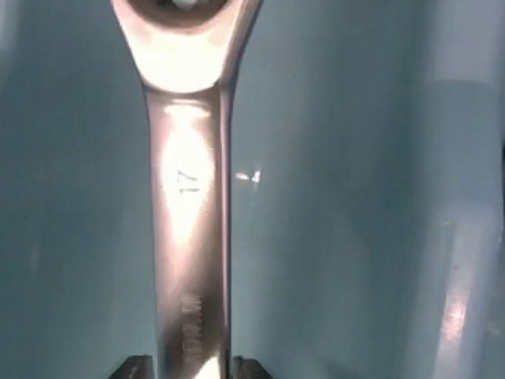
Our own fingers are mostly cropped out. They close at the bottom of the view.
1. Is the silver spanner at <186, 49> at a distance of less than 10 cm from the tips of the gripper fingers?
yep
